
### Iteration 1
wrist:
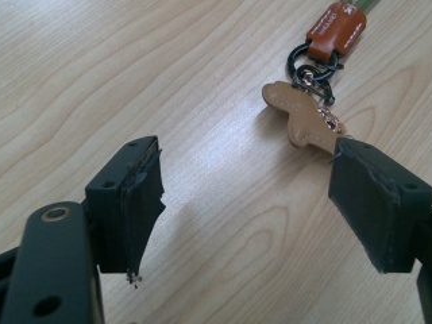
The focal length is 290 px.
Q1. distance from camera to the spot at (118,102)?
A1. About 6 inches

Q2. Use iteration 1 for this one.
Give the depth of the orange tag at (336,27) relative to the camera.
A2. About 6 inches

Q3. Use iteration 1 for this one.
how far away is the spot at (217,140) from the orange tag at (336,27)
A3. About 4 inches


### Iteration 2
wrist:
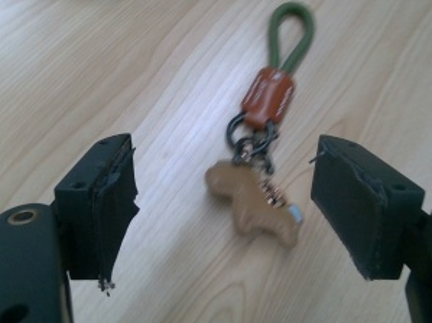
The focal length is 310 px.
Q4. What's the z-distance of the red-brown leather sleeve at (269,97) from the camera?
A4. About 7 inches

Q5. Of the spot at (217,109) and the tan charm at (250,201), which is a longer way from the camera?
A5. The spot at (217,109)

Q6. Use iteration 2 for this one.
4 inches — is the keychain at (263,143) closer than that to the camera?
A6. No


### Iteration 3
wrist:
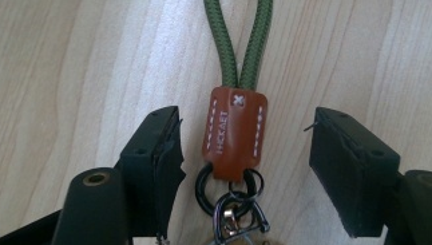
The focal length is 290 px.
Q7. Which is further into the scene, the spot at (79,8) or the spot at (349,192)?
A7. The spot at (79,8)

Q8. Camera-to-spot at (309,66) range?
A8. About 5 inches


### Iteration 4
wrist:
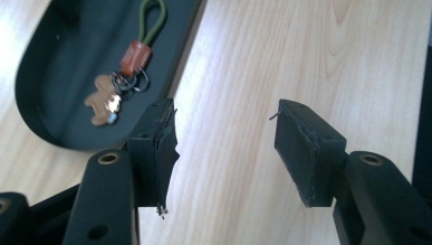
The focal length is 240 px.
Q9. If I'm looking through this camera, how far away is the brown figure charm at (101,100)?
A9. About 10 inches

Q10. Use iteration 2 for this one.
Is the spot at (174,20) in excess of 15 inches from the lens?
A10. No

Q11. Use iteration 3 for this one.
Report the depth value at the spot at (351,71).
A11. About 5 inches

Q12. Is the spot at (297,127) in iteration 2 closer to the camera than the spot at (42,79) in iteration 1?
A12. No

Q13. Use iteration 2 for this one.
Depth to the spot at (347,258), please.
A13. About 7 inches

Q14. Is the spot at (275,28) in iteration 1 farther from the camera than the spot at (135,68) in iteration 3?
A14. Yes

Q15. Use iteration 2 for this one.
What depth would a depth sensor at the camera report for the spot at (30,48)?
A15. About 8 inches

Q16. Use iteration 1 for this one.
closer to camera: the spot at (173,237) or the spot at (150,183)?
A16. The spot at (150,183)

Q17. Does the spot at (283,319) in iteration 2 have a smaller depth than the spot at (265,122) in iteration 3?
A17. No

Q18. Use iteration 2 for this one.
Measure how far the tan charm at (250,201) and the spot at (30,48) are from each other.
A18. About 7 inches

